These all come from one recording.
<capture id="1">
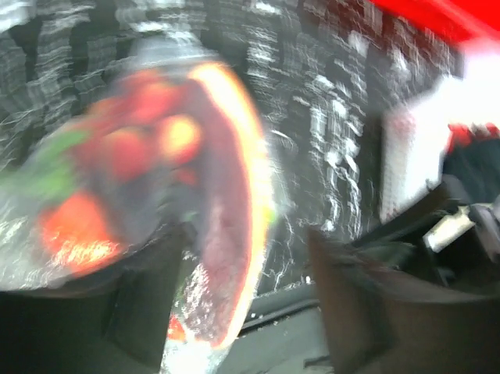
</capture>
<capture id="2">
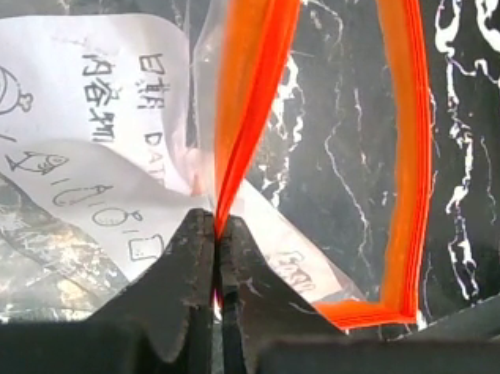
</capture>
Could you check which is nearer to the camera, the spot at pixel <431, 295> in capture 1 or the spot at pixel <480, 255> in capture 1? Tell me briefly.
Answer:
The spot at pixel <431, 295> in capture 1 is nearer the lens.
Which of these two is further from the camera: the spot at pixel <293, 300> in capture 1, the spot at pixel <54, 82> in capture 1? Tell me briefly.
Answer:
Farther: the spot at pixel <293, 300> in capture 1
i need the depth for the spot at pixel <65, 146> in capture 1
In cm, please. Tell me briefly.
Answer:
Close to 25 centimetres.
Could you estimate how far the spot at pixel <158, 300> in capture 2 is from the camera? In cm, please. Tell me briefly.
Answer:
Close to 9 centimetres.
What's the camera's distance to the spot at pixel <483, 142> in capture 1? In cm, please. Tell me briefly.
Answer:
I'd estimate 47 centimetres.
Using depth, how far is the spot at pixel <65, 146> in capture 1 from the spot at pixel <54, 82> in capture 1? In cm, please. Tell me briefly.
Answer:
~5 centimetres
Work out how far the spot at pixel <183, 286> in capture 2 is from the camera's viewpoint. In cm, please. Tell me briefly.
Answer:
10 centimetres from the camera.
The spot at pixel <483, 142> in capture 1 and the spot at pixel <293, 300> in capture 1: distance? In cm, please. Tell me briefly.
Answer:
Roughly 39 centimetres in a straight line.
